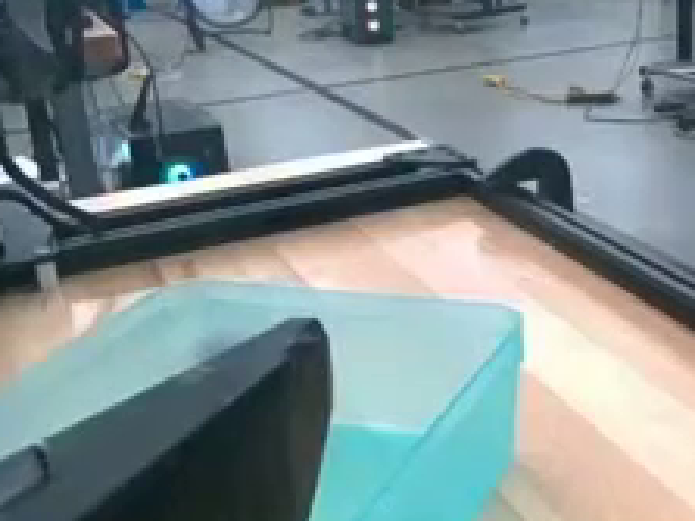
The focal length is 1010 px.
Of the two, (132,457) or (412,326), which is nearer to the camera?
(132,457)

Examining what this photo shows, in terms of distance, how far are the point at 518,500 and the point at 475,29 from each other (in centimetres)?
552.1

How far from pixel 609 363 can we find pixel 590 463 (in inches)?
3.91

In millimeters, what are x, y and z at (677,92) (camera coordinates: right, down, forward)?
(1474, -758, 4335)

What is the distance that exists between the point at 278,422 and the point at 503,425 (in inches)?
13.89

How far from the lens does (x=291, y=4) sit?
5612mm

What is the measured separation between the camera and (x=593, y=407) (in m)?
0.49

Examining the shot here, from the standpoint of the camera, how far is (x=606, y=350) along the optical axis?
21.62 inches

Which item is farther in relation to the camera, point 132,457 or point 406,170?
point 406,170

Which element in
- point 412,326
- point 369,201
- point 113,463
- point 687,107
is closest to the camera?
point 113,463

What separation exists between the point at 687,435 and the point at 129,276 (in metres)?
0.42

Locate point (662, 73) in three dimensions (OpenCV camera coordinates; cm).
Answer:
(144.1, -86.5, 445.9)

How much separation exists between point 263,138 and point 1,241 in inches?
133.58

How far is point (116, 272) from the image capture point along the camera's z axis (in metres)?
0.75

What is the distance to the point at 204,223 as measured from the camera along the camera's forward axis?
78.8 cm

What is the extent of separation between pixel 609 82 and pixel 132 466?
16.102 feet

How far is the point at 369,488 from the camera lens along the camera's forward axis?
17.89 inches

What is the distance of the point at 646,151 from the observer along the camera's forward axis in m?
4.05

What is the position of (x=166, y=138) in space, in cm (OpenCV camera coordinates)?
(-51.2, -36.7, 323.1)

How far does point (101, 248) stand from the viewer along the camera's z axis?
29.80 inches

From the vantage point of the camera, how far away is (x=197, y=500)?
0.09 meters

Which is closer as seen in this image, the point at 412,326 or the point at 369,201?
the point at 412,326

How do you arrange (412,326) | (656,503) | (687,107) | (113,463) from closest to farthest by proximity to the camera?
(113,463)
(656,503)
(412,326)
(687,107)
